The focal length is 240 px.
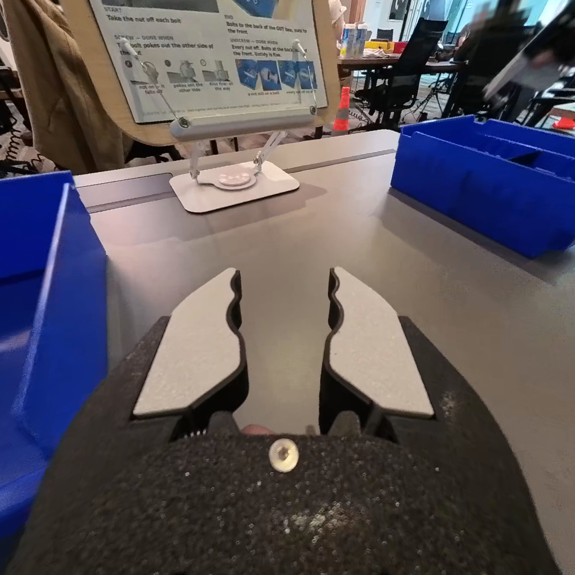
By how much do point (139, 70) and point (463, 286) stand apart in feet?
1.509

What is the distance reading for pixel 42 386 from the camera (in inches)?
4.56

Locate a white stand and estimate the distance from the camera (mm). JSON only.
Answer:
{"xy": [233, 186], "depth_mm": 458}

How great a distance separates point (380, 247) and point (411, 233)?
69mm

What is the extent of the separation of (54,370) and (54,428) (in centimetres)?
2.9

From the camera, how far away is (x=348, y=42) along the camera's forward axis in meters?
2.074

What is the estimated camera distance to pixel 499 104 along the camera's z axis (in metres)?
0.349

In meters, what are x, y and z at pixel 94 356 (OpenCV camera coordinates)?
(-0.153, 0.055, 0.191)

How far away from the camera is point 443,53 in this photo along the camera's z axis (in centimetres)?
270.8

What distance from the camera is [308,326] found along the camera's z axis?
254mm

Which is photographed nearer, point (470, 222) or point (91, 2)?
point (91, 2)

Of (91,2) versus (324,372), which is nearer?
(324,372)

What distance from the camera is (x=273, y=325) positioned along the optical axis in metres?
0.253

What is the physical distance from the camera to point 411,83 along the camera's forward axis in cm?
249.2

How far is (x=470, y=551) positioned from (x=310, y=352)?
19.6cm

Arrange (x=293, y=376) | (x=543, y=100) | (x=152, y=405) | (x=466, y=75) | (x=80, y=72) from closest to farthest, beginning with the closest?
(x=152, y=405)
(x=293, y=376)
(x=80, y=72)
(x=543, y=100)
(x=466, y=75)

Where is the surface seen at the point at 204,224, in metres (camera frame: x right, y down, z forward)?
(-0.132, -0.100, 0.383)

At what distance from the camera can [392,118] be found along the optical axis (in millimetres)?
3150
